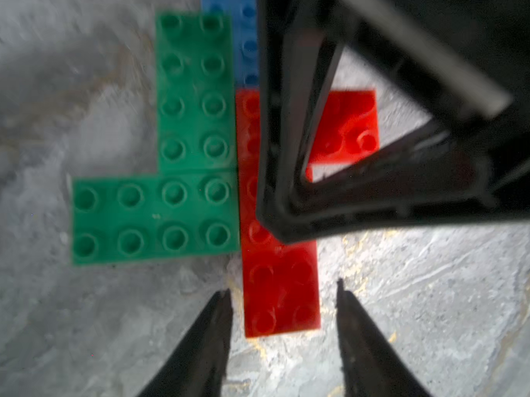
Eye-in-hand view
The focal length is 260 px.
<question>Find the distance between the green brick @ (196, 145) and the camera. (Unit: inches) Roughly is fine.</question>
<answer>4</answer>
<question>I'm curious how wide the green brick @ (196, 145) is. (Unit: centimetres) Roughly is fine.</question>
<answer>3</answer>
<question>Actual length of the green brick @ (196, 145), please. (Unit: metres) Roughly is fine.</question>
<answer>0.06</answer>
